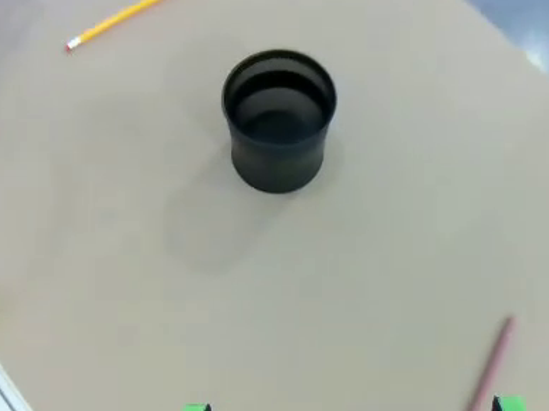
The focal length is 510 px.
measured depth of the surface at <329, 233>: 44.2cm
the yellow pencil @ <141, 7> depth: 51.2cm
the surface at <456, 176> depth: 45.9cm
